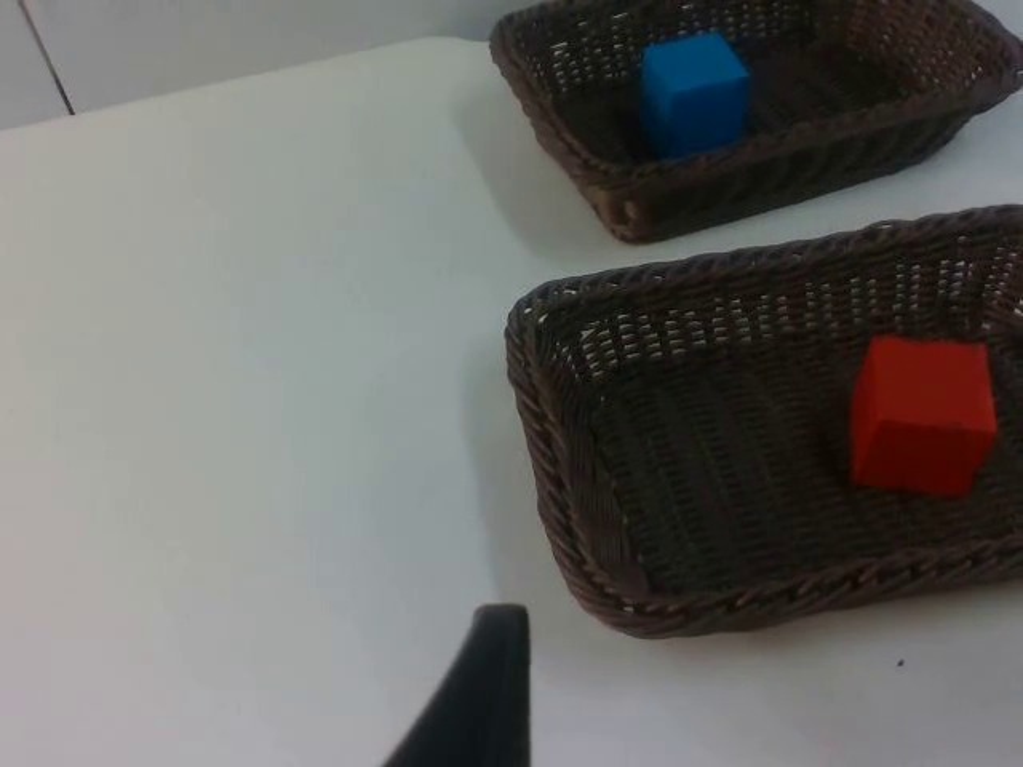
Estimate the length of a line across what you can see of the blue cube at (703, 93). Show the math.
Real size ≈ 6.7 cm
Edges: (641, 107), (748, 83)
Apparent size = √((748 - 641)² + (107 - 83)²) = 110 px
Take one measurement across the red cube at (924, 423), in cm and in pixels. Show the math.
Real size ≈ 6.7 cm
Edges: (919, 491), (930, 342)
Apparent size = √((930 - 919)² + (491 - 342)²) = 149 px
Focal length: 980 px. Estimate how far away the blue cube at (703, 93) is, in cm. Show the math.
Distance = focal length × real size / apparent size = 980 × 6.7 / 110 = 59.7 cm
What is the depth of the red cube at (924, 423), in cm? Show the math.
Distance = focal length × real size / apparent size = 980 × 6.7 / 149 = 44.1 cm
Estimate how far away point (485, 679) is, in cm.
9.3
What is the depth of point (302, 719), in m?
0.408
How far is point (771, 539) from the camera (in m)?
0.437
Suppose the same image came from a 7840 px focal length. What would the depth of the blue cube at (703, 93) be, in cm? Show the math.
Distance = focal length × real size / apparent size = 7840 × 6.7 / 110 = 477.5 cm
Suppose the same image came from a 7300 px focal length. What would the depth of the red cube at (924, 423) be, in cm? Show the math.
Distance = focal length × real size / apparent size = 7300 × 6.7 / 149 = 328.3 cm
